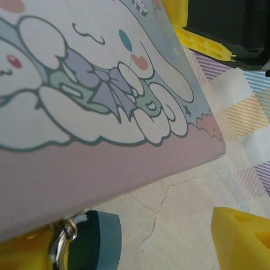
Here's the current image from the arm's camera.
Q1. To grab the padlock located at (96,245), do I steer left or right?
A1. Confirmed: left.

